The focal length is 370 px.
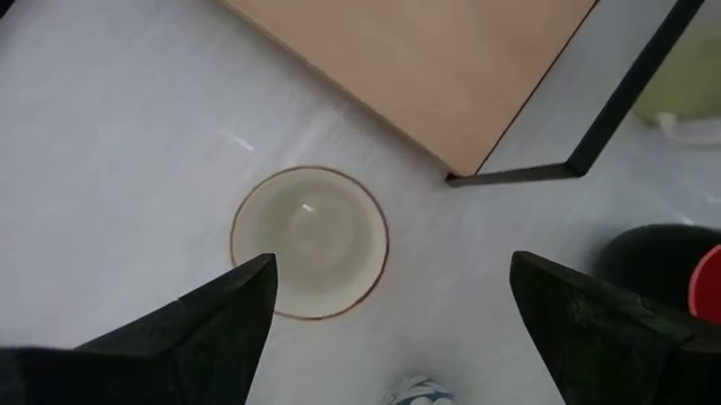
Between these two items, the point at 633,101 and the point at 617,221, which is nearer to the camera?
the point at 633,101

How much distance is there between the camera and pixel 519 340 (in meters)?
0.362

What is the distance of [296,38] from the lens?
11.58 inches

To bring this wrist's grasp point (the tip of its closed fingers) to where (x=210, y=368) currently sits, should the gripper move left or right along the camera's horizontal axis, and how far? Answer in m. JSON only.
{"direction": "left", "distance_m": 0.039}

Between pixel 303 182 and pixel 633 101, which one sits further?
pixel 303 182

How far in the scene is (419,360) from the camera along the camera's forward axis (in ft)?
1.155

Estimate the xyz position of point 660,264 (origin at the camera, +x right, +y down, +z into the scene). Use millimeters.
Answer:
(234, 46, 283)

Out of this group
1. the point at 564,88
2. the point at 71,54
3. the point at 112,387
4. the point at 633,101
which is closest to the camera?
the point at 112,387

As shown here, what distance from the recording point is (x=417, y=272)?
352 millimetres

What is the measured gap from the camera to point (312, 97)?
0.340 meters

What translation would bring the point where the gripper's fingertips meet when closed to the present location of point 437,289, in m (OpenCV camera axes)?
(0.062, 0.062, 0.244)

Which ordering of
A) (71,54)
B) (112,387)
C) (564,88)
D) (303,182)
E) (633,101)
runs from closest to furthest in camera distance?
(112,387) → (633,101) → (303,182) → (71,54) → (564,88)

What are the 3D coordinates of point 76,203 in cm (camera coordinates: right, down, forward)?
(-25.5, -0.3, 32.0)

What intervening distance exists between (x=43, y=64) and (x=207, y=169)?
0.166m

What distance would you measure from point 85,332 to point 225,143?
21.0 centimetres

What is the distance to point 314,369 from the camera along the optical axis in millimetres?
342

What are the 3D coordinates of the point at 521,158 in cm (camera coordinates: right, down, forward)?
(15.7, -4.8, 36.1)

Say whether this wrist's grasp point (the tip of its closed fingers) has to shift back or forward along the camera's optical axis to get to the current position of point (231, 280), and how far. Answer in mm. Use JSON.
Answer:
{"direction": "back", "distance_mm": 27}

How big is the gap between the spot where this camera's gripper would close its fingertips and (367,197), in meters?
0.121

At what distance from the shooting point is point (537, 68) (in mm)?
314

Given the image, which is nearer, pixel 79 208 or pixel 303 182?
pixel 303 182

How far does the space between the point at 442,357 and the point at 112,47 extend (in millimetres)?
419

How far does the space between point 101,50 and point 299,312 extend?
0.975 feet

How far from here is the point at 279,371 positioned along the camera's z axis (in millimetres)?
339

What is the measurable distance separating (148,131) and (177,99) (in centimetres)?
3.9

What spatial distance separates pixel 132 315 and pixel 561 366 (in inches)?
14.01

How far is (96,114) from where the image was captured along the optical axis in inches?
12.63
